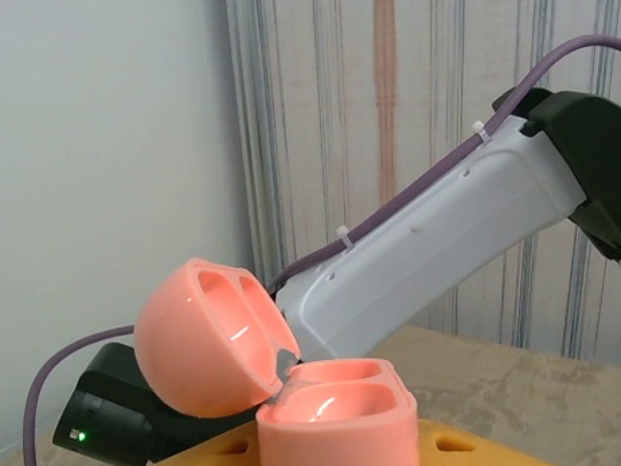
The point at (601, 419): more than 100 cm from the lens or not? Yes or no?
No.

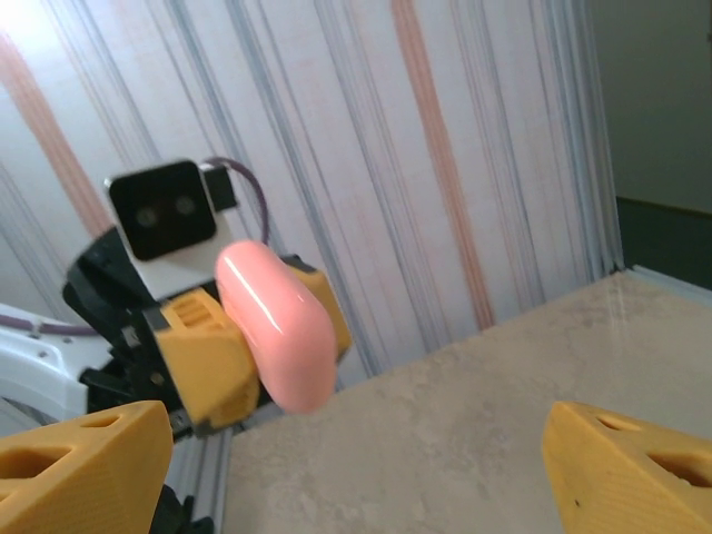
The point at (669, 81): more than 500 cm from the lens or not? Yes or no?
No.

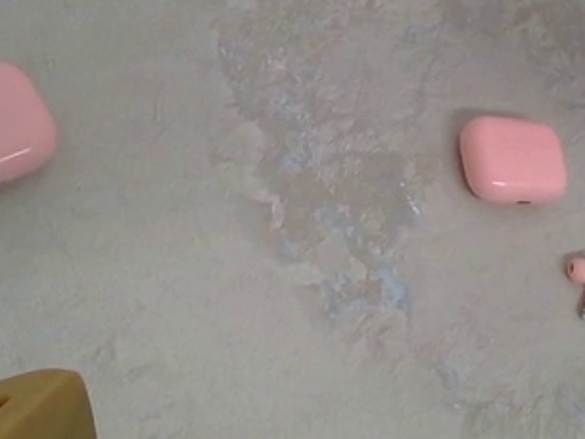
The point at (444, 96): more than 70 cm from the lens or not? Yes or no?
No.

